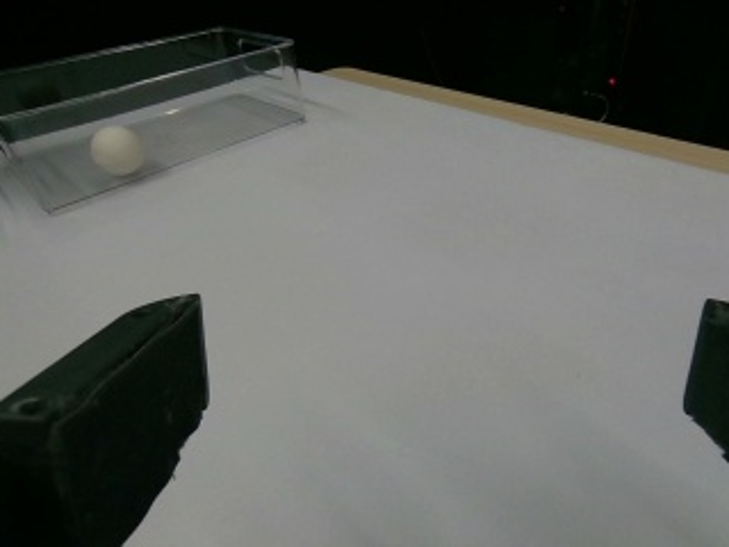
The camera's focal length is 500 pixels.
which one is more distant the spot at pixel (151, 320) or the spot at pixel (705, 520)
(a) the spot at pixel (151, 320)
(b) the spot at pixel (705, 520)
b
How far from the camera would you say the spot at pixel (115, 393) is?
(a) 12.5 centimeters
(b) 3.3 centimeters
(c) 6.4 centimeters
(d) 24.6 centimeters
c
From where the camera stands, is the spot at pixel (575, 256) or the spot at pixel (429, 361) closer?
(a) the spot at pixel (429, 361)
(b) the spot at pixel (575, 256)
a
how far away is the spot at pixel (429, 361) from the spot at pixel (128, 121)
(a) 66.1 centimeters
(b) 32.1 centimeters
b
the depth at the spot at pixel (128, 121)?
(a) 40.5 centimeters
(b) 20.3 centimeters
a
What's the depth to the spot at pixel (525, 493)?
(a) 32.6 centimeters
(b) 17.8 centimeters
b
